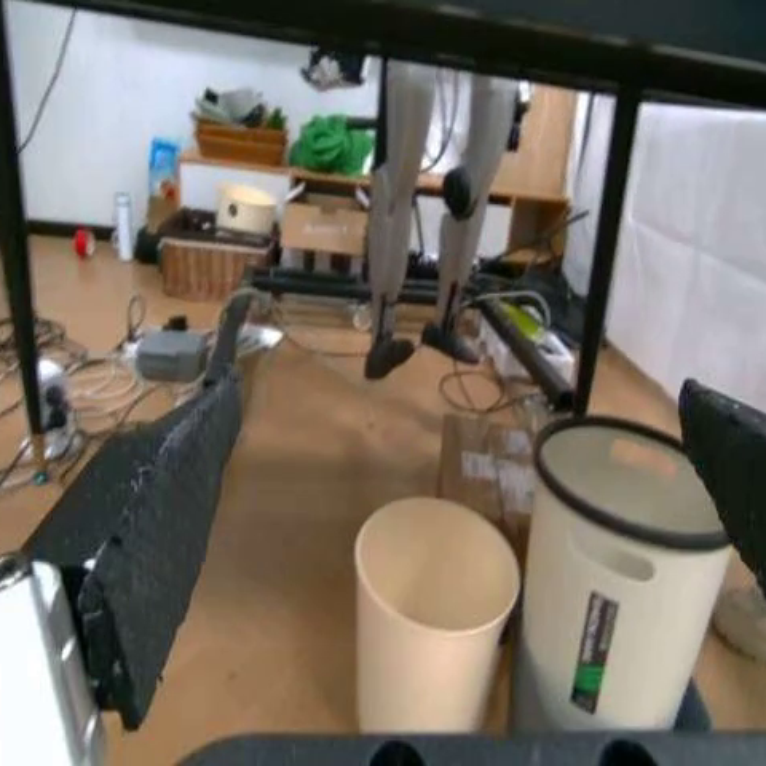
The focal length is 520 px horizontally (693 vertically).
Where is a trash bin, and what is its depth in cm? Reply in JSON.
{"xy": [627, 551], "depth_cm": 49.6}
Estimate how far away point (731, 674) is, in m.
0.964
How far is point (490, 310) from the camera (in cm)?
202.3
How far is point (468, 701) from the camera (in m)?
0.670
